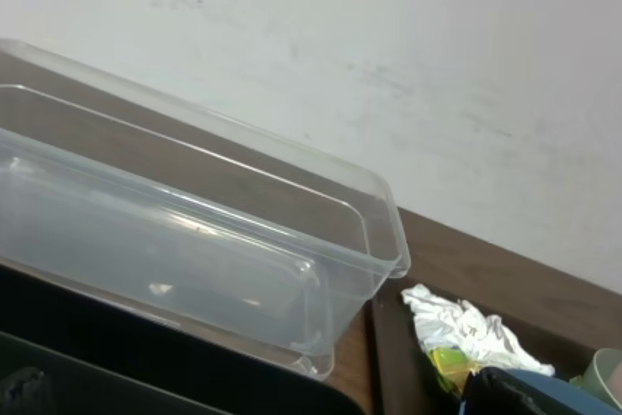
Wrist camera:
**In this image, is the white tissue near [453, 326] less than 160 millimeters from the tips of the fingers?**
No.

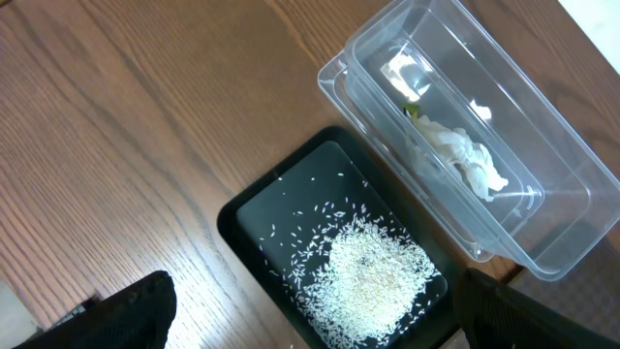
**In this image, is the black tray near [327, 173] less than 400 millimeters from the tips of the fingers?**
Yes.

